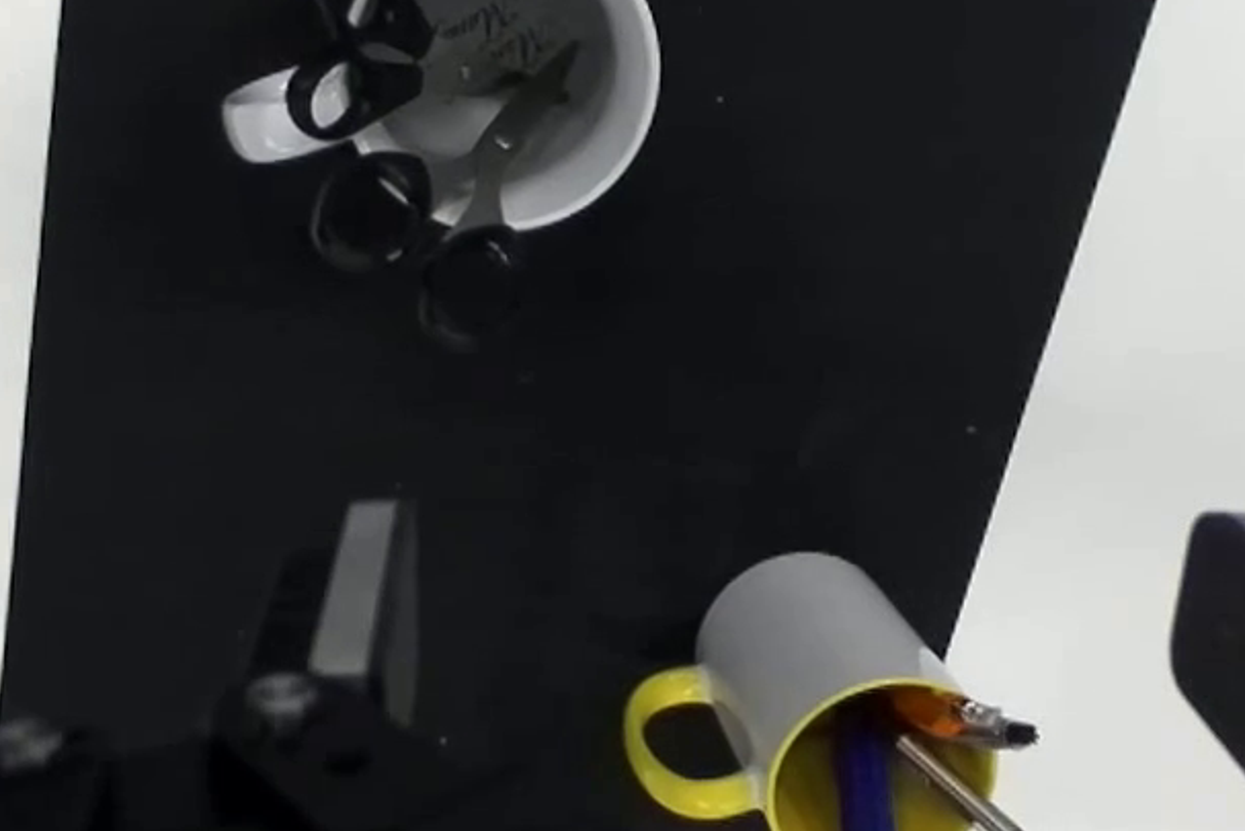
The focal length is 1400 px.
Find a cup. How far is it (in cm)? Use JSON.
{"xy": [807, 647], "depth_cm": 49.7}
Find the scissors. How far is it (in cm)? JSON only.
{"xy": [378, 195], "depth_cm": 37.4}
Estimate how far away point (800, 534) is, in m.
0.550
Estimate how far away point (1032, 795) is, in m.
0.604
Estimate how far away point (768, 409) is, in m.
0.532
